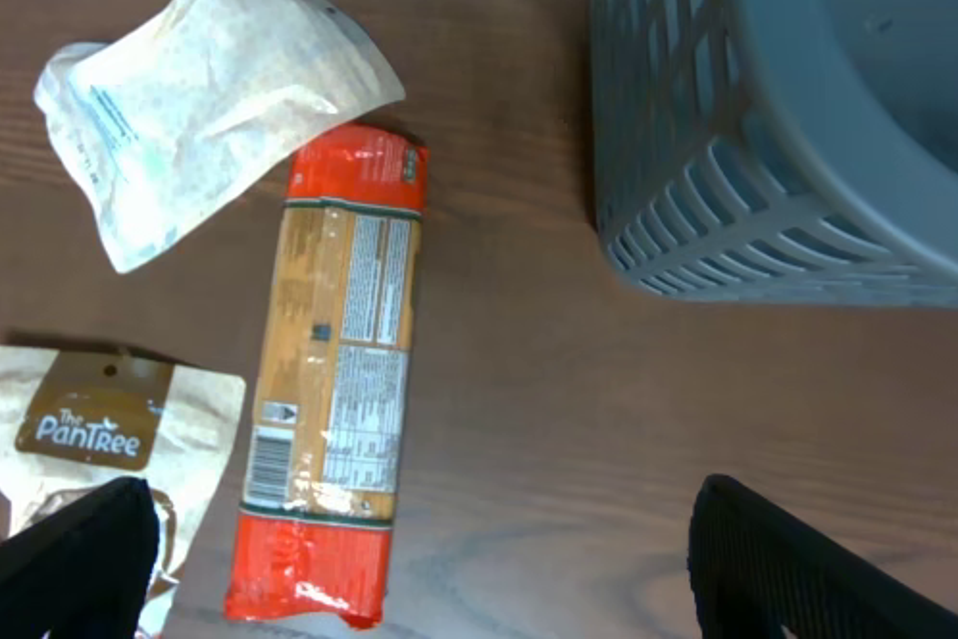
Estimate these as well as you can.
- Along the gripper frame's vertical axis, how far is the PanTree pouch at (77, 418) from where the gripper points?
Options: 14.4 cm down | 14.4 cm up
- 14.4 cm down
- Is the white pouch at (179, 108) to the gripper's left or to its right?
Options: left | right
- left
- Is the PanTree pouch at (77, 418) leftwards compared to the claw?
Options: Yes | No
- Yes
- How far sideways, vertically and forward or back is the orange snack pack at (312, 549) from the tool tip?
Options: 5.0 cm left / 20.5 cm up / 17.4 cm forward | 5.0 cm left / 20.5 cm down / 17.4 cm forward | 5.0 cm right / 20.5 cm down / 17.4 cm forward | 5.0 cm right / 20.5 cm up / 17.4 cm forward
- 5.0 cm left / 20.5 cm down / 17.4 cm forward
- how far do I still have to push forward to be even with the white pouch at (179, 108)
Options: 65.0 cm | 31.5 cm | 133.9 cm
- 31.5 cm
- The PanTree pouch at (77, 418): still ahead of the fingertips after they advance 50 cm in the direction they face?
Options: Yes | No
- No
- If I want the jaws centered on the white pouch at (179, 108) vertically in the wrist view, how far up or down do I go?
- 0.7 cm up
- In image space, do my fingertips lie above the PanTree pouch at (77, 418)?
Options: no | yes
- no
